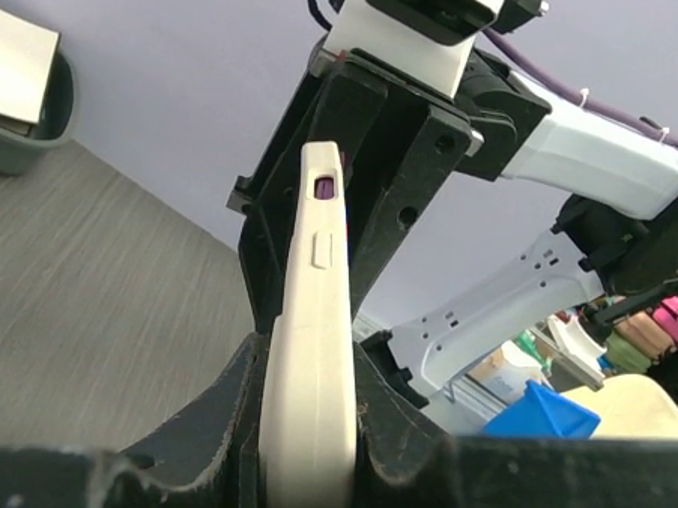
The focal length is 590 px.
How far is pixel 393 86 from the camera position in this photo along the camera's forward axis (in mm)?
236

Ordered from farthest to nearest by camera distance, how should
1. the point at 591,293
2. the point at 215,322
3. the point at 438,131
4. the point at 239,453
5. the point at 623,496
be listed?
the point at 215,322 > the point at 591,293 > the point at 438,131 > the point at 239,453 > the point at 623,496

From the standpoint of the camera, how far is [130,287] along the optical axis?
616 millimetres

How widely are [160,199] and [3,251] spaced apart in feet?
0.88

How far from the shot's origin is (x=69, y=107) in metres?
0.66

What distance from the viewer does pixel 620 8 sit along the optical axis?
710 millimetres

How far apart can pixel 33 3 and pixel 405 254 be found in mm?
590

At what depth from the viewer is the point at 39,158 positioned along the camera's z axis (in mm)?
608

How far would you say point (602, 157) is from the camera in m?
0.42

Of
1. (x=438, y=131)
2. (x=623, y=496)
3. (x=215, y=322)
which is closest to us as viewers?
(x=623, y=496)

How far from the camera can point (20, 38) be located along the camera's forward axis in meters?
0.68

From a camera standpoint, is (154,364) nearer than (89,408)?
No

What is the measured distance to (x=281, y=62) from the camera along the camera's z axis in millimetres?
745

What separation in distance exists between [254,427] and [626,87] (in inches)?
31.56

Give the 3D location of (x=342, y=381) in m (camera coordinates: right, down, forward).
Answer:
(0.000, 0.018, 0.085)

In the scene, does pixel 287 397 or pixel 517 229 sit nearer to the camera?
pixel 287 397

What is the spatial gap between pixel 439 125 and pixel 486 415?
0.85 metres

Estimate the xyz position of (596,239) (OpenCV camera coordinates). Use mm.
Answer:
(221, -12, 517)

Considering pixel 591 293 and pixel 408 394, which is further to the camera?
pixel 408 394

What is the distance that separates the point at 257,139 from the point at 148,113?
0.15 meters

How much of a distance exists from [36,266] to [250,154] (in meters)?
0.34

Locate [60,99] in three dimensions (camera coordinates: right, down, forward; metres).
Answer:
(-0.324, -0.180, 0.678)

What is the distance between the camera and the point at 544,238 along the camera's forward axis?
21.69 inches
